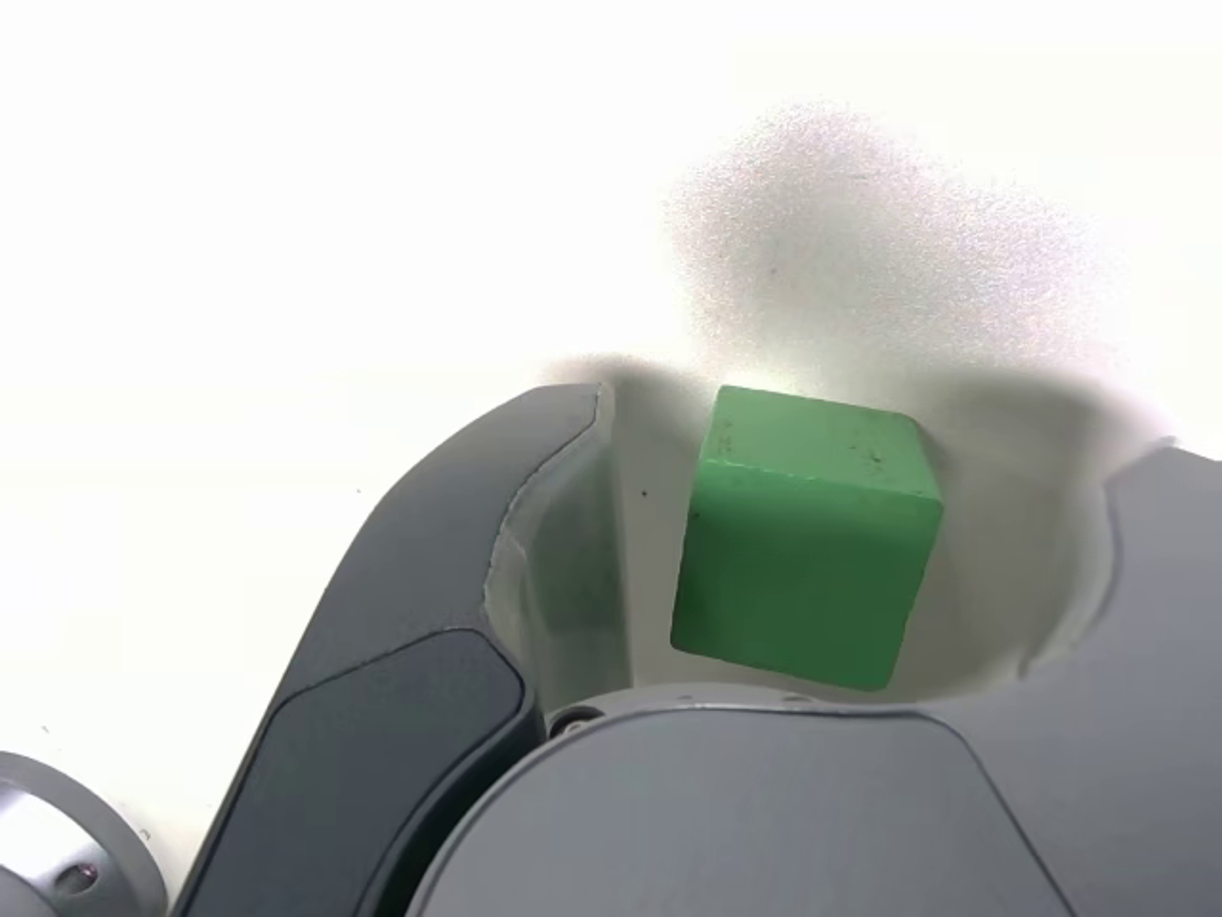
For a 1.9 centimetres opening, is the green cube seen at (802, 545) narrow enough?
no
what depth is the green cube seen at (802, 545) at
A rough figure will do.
The green cube seen at (802, 545) sits about 12 centimetres away.
